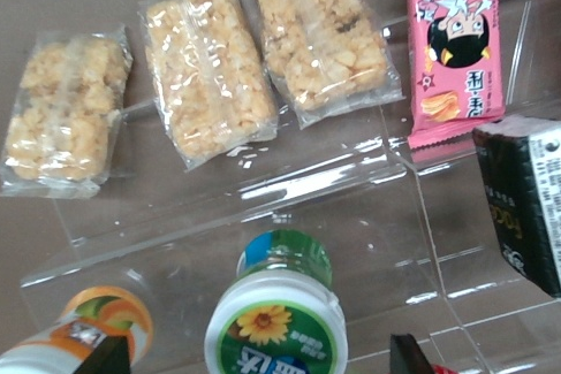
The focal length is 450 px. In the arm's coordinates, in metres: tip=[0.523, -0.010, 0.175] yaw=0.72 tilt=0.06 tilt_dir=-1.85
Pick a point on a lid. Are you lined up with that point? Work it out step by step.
Lid: at (255, 373)
Going straight down, the gripper lands at: (266, 328)
Gap right in the picture ≈ -0.005 m
Gap up in the picture ≈ -0.018 m
Picture right, in the arm's axes = (cos(yaw), sin(yaw)) = (cos(0.72), sin(0.72)) = (0.752, 0.659)
Picture up, in the arm's axes = (-sin(yaw), cos(yaw)) = (-0.659, 0.752)
Move = gap right * picture right + gap up * picture up = -0.005 * (0.752, 0.659) + (-0.018) * (-0.659, 0.752) = (0.008, -0.017) m
Goal = tip + move = (0.523, -0.010) + (0.008, -0.017) = (0.531, -0.027) m
Distance to move = sqrt(0.008^2 + (-0.017)^2) = 0.019 m
Lined up (within 0.02 m)? 0.019 < 0.02, so yes
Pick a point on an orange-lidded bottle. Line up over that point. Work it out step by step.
Orange-lidded bottle: at (48, 363)
Going straight down, the gripper lands at: (266, 328)
Gap right in the picture ≈ -0.088 m
Gap up in the picture ≈ -0.017 m
Picture right, in the arm's axes = (cos(yaw), sin(yaw)) = (cos(0.72), sin(0.72)) = (0.752, 0.659)
Picture up, in the arm's axes = (-sin(yaw), cos(yaw)) = (-0.659, 0.752)
Move = gap right * picture right + gap up * picture up = -0.088 * (0.752, 0.659) + (-0.017) * (-0.659, 0.752) = (-0.055, -0.071) m
Goal = tip + move = (0.523, -0.010) + (-0.055, -0.071) = (0.468, -0.081) m
Distance to move = sqrt((-0.055)^2 + (-0.071)^2) = 0.090 m
Lined up to begin with (within 0.02 m)? 0.090 >= 0.02, so no
